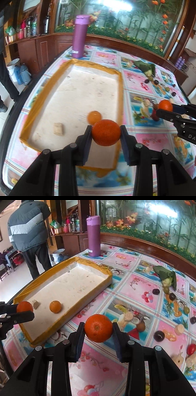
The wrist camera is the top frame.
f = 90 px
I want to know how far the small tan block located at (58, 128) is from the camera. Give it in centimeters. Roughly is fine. 16 centimeters.
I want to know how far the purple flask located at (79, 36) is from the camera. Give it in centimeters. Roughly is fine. 34 centimeters.
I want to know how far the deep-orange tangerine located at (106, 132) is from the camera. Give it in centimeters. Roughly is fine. 10 centimeters.
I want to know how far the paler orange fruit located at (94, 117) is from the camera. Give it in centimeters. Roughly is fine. 19 centimeters.
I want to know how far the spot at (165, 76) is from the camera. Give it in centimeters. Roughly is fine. 50 centimeters.
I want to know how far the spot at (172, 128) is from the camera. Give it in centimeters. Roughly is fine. 23 centimeters.
